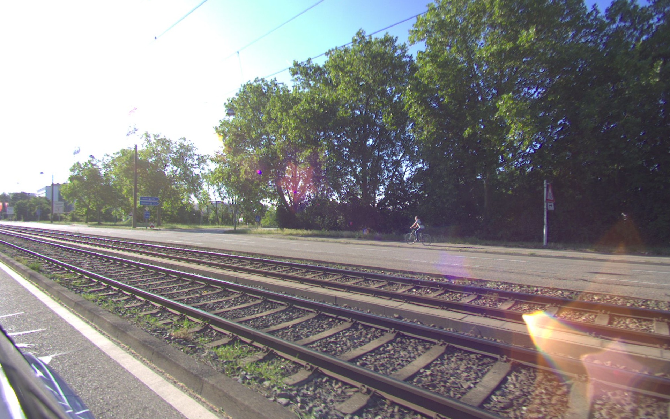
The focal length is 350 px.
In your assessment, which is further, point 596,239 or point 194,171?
point 194,171

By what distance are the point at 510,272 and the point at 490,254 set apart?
25.4 feet

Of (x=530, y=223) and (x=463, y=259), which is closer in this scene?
(x=463, y=259)

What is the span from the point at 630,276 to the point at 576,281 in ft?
9.50

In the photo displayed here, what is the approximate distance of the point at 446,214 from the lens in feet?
86.1

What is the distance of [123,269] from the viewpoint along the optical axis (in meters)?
10.5

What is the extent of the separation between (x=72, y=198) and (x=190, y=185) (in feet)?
137

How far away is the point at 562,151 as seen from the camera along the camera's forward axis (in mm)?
20367

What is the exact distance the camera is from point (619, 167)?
19.8 m

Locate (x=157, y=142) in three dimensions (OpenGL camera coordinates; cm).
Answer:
(-2659, 982, -5385)

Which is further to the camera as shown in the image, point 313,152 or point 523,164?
point 313,152

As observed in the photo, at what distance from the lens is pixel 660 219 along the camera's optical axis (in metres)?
17.9

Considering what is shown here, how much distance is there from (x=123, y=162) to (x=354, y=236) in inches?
1720

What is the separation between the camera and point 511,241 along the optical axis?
22579mm

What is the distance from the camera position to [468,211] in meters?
26.6

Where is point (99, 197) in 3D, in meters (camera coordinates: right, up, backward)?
(-46.30, 2.03, -69.90)

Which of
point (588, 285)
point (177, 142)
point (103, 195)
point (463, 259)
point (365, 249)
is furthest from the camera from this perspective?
point (103, 195)

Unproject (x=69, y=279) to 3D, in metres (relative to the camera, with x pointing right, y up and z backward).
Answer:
(-6.21, -1.66, -8.31)

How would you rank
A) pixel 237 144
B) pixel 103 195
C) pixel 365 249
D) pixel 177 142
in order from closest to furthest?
pixel 365 249, pixel 237 144, pixel 177 142, pixel 103 195

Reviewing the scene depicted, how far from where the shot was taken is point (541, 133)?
18274mm

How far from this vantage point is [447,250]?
62.0 ft

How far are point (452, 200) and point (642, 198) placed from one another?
960 centimetres

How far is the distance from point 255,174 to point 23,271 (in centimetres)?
2489
